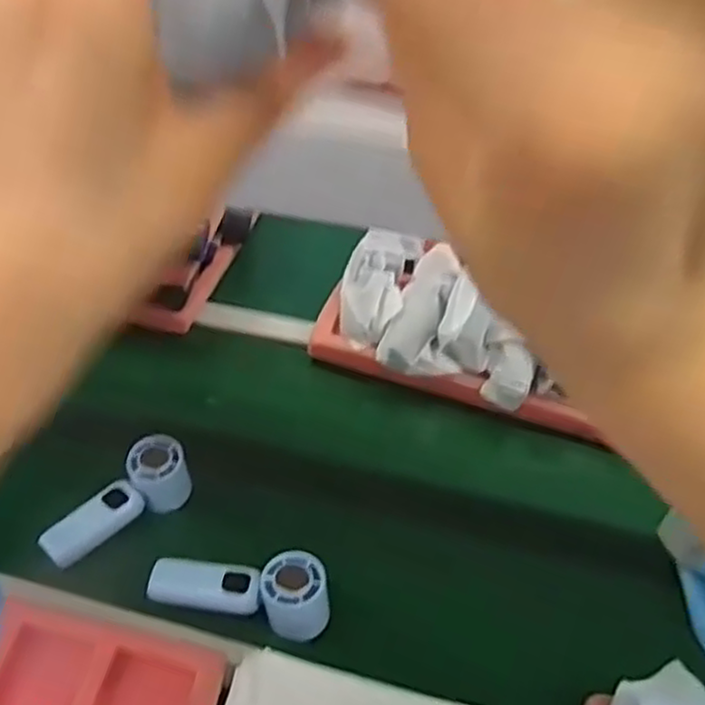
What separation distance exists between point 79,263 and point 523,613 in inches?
25.05

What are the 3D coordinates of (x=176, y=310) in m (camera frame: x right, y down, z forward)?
(-0.222, -0.048, 0.872)

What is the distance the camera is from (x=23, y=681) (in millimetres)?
496

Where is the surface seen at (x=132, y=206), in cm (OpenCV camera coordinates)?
(-5.6, -3.6, 18.0)

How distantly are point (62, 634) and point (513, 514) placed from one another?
0.435m

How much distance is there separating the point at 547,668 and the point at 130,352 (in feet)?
2.041

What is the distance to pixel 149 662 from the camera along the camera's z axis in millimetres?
523

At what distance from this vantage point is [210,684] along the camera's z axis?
1.696 ft

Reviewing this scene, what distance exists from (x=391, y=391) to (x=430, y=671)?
33.6 centimetres

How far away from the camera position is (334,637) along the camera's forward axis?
30.23 inches

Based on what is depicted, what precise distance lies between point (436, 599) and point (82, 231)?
646 mm

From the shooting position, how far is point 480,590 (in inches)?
28.42

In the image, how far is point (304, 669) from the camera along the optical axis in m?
0.537

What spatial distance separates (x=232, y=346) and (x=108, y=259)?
765 millimetres

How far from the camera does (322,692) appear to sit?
0.532m

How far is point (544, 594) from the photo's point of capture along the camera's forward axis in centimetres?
69.7

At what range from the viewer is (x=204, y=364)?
93.7 centimetres

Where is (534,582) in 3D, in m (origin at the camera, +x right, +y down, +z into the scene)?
(0.166, 0.222, 0.703)
